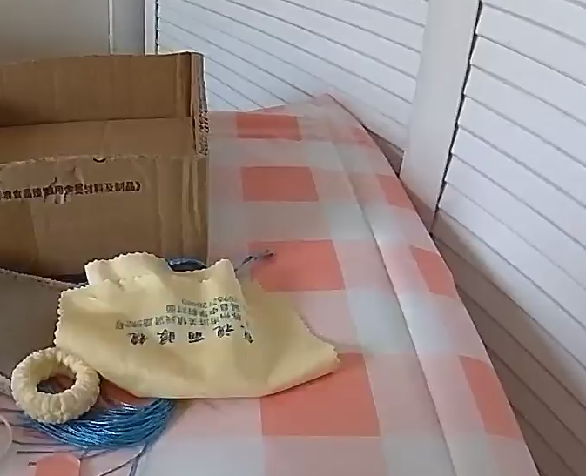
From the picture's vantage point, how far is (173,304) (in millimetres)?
318

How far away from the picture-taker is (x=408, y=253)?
41.9 cm

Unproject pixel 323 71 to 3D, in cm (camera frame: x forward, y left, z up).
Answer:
(69.3, -3.6, 18.2)

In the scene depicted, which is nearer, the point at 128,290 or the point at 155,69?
the point at 128,290

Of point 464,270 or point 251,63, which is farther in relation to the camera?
point 251,63

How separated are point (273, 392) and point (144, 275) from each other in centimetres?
9.1

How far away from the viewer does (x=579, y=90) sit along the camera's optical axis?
38.1cm

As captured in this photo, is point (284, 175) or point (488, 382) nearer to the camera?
point (488, 382)

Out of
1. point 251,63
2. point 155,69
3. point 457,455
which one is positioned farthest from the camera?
point 251,63

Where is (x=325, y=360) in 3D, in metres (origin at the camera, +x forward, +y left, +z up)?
(0.309, -0.016, -0.058)

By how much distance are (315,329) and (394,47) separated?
34.1 centimetres

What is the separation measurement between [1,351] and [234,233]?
0.176 meters

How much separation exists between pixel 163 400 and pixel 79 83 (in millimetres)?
350

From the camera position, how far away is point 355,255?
0.412m

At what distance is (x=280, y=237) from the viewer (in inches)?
16.66

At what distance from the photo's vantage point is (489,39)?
1.439 feet

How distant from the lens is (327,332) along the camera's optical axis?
0.343 metres

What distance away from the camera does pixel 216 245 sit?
0.407 m

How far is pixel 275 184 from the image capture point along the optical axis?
489mm

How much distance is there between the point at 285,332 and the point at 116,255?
4.19 inches

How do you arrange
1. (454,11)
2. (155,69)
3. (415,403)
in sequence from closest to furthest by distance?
(415,403), (454,11), (155,69)

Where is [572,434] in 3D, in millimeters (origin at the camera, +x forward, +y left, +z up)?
(422, -205, -129)

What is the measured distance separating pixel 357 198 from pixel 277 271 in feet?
0.394
